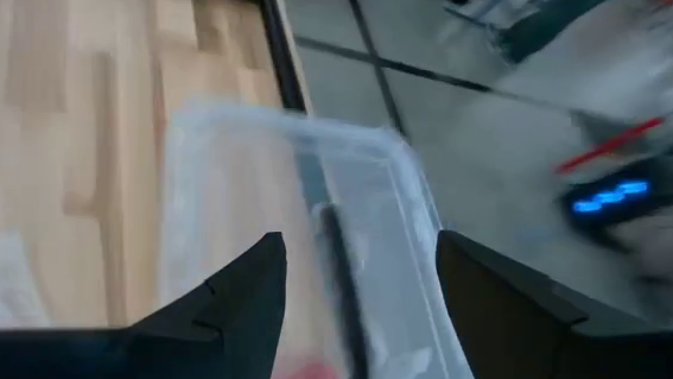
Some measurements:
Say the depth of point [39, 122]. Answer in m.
0.314 m.
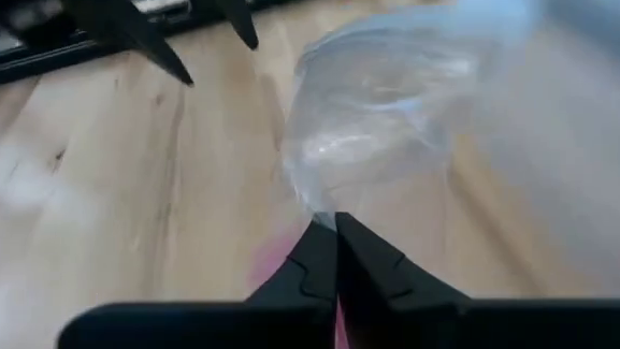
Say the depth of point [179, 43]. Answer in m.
0.482 m.
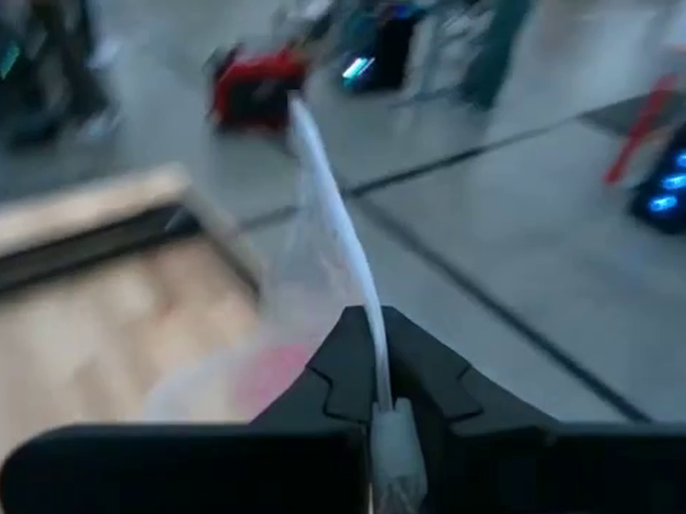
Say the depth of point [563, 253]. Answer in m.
2.049 m.
